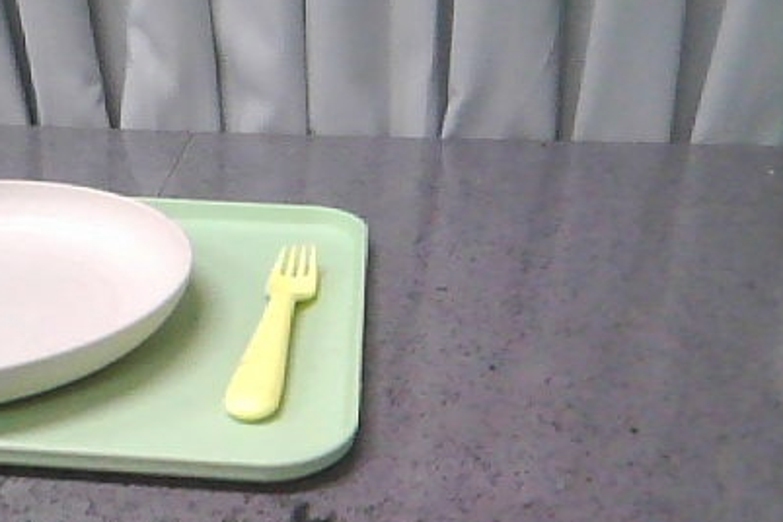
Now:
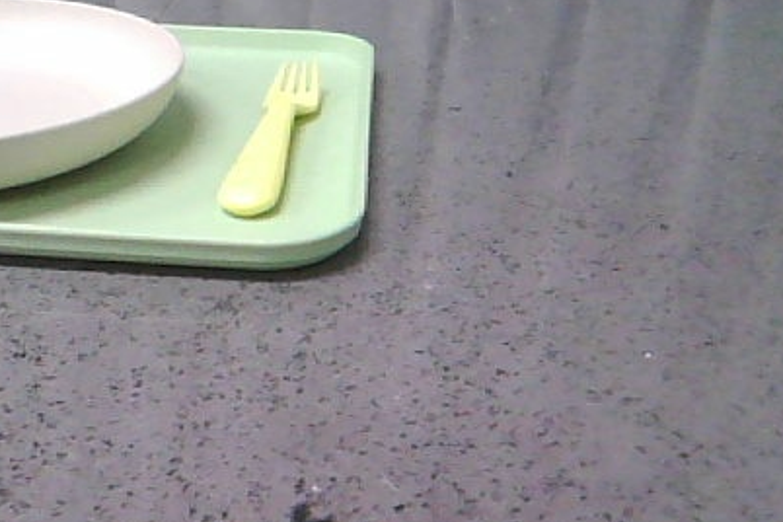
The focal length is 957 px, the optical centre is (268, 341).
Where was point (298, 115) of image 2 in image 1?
[298, 302]
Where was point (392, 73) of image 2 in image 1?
[385, 245]
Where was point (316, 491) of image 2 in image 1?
out of view
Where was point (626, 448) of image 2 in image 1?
out of view
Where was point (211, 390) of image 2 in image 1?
out of view
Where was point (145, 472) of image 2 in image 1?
out of view
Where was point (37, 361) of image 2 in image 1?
out of view
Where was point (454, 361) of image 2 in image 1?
out of view
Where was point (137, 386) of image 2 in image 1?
out of view
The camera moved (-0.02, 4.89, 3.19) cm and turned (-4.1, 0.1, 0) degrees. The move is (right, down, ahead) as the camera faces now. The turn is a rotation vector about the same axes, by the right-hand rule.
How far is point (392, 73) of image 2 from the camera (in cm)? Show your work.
Match in image 1: (385, 245)
Lens distortion: small
With the camera's turn undone = (385, 245) rotated by (4.1, -0.1, 0) degrees = (384, 175)
Shift in y = 175 − 73 = 102 px
Pixels from centre = 175 − 341 = -166 px
Depth = (focal length × move down − pixels from centre × move ahead) ÷ shift = (957 × 4.89 − (-166) × 3.19) ÷ 102 = (4679.73 − (-529.54)) ÷ 102 = 5209.27 ÷ 102 = 51.1 cm
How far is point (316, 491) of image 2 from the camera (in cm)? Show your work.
Match in image 1: out of view, so can't triangulate
Estimated depth ≈ 22.4 cm
